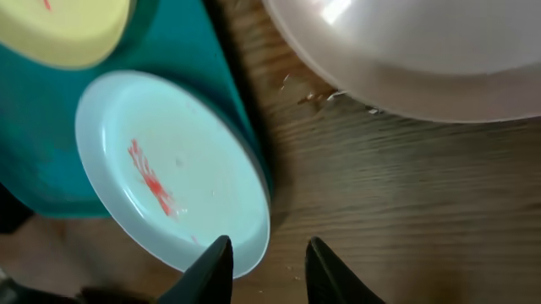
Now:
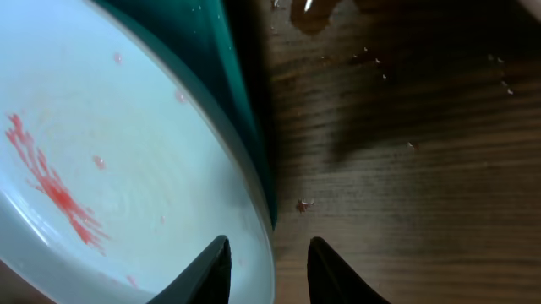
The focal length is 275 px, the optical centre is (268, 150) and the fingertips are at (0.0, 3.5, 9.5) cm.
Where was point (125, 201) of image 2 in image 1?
[192, 184]
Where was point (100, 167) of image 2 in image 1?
[179, 165]
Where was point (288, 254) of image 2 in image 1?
[287, 221]
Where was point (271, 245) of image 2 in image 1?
[269, 213]
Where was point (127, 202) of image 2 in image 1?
[192, 185]
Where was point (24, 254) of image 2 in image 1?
[131, 222]
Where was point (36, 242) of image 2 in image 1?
[138, 217]
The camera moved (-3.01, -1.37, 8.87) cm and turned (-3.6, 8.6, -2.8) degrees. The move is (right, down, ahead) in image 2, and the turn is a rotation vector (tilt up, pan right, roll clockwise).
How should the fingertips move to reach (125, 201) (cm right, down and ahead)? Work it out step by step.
In image 1: (192, 184)
Lens distortion: small
With the camera's turn undone = (192, 184) rotated by (3.6, -8.6, 2.8) degrees = (145, 163)
Parallax in y = 163 − 201 = -38 px
Pixels from centre = 163 − 150 = 13 px
Depth = (focal length × move down − pixels from centre × move ahead) / parallax = (275 × (-1.37) − 13 × 8.87) / (-38) = (-376.75 − 115.31) / (-38) = -492.06 / (-38) = 12.9 cm
Right of the camera = (x − centre x) × depth / focal length = (125 − 268) × 12.9 / 275 = -6.7 cm
Down from the camera = (y − centre y) × depth / focal length = (201 − 150) × 12.9 / 275 = 2.4 cm
From the fingertips = (right, down, depth) − fingertips = (-6.7, 2.4, 12.9) − (0.0, 3.5, 9.5) = (-6.7, -1.1, 3.4) cm
Between the fingers? no
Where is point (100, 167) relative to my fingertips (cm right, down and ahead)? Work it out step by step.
In image 1: (179, 165)
Lens distortion: small, but the point shifts too little to triangulate reliably
Depth by eye ≈ 12.5 cm
Right of the camera = (x − centre x) × depth / focal length = (100 − 268) × 12.5 / 275 = -7.6 cm
Down from the camera = (y − centre y) × depth / focal length = (167 − 150) × 12.5 / 275 = 0.8 cm
From the fingertips = (right, down, depth) − fingertips = (-7.6, 0.8, 12.5) − (0.0, 3.5, 9.5) = (-7.6, -2.7, 3.0) cm
Between the fingers? no
